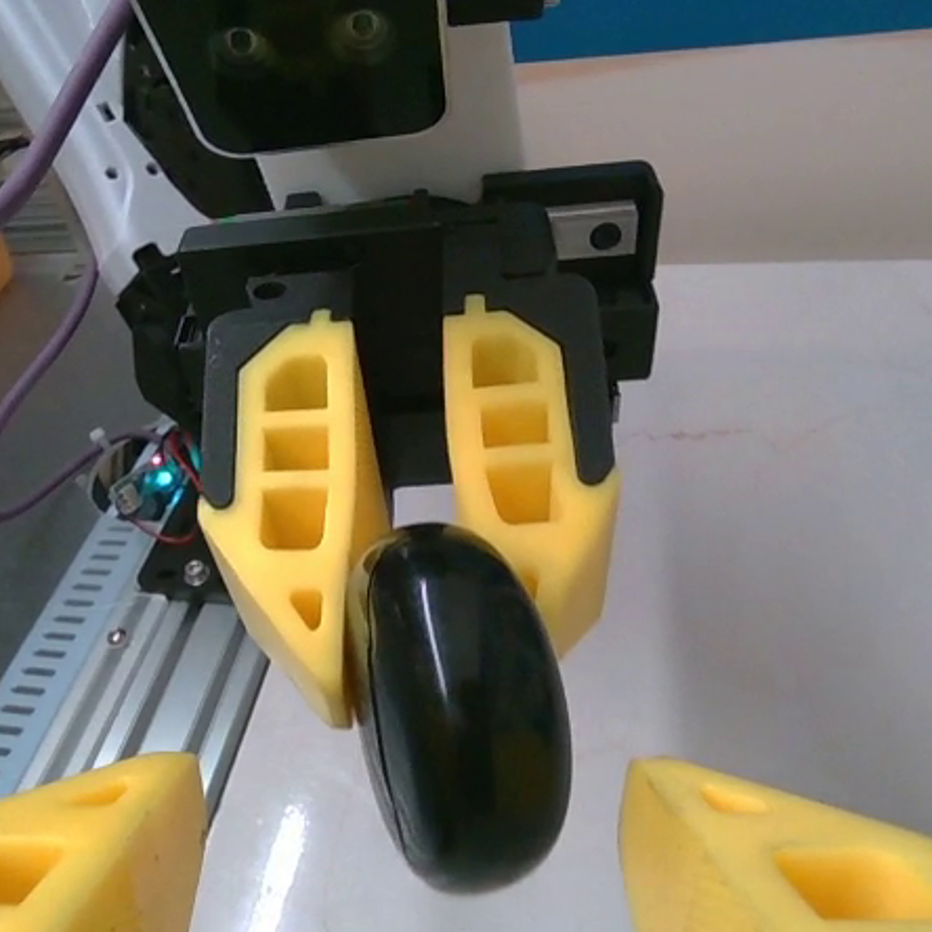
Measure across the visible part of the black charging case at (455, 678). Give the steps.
Physical size ≈ 4.5 cm
Edges: (424, 523), (497, 887)
Size in pixels = √((497 - 424)² + (887 - 523)²) = 371 px
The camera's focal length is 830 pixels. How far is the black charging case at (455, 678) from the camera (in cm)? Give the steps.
Depth = focal length · physical size / size in pixels = 830 · 4.5 / 371 = 10.1 cm
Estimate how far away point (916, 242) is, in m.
0.626
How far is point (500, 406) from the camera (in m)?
0.133
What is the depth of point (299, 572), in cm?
12.4
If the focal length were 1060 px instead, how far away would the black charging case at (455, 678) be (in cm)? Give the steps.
Depth = focal length · physical size / size in pixels = 1060 · 4.5 / 371 = 12.9 cm
